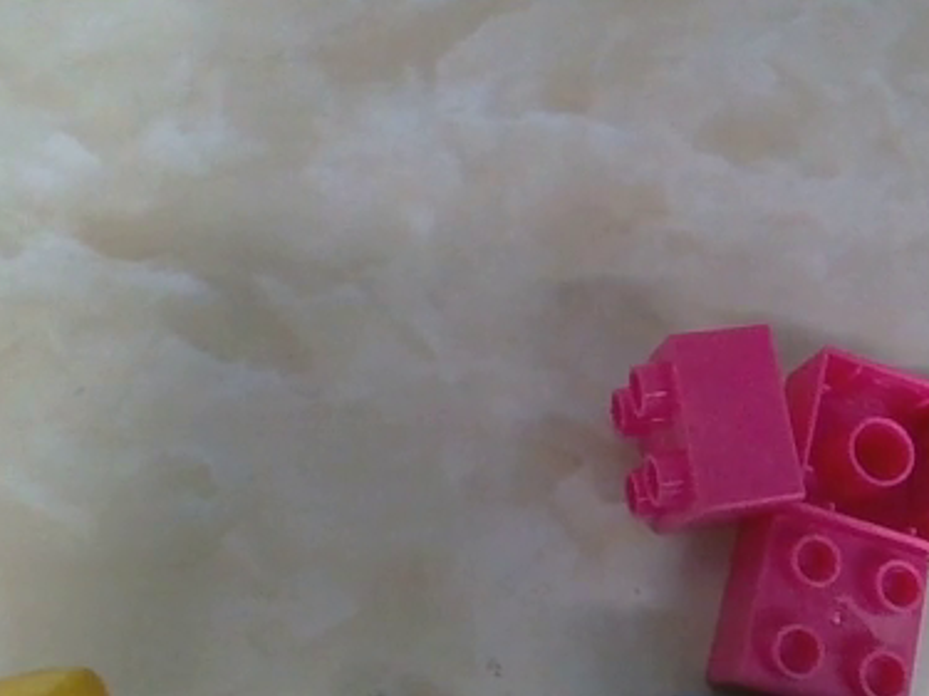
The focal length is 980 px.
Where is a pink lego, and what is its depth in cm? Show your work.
Position in the image: (704, 414)
Edge pixels: (682, 333), (721, 522)
Size in the image = √((721 - 682)² + (522 - 333)²) = 193 px
True size ≈ 3.3 cm
Depth = focal length · true size / size in the image = 980 · 3.3 / 193 = 16.8 cm
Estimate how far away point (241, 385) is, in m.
0.184
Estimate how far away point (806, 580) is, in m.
0.169
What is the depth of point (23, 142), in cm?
19.0
